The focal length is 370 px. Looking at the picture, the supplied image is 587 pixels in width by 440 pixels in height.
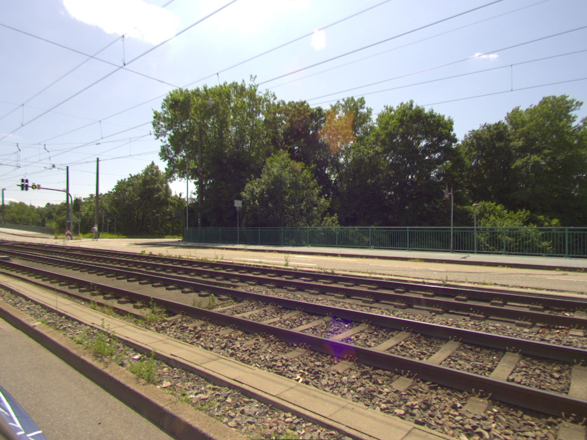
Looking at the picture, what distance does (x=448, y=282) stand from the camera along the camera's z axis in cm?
843

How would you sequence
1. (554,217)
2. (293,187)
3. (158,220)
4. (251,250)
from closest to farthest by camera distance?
(251,250)
(293,187)
(554,217)
(158,220)

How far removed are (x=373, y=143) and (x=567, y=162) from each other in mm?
23419

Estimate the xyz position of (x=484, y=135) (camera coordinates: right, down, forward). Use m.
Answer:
(24.19, -10.45, 46.12)

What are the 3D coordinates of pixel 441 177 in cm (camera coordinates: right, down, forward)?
(1491, -416, 3670)

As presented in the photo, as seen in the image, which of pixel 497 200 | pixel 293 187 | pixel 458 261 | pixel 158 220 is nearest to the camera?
pixel 458 261

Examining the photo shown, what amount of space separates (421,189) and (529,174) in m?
15.9

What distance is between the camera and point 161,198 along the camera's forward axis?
59.2 m

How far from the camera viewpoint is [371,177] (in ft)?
143

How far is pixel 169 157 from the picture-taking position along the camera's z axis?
40.5 meters

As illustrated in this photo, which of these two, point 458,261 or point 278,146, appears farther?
point 278,146

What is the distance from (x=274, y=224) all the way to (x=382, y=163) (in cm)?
1804

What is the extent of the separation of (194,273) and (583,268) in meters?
13.2

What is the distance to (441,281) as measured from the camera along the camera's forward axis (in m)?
8.54

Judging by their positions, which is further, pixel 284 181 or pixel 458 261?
pixel 284 181

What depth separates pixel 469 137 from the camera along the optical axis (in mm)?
48831

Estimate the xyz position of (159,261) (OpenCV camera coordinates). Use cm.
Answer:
(-532, 162, 1457)

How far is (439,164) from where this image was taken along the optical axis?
42.1 m

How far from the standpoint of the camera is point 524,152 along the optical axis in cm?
4524

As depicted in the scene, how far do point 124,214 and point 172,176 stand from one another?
88.8ft

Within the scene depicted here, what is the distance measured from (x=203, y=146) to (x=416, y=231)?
23.1m

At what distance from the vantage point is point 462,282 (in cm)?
827

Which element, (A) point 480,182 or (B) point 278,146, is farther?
(A) point 480,182
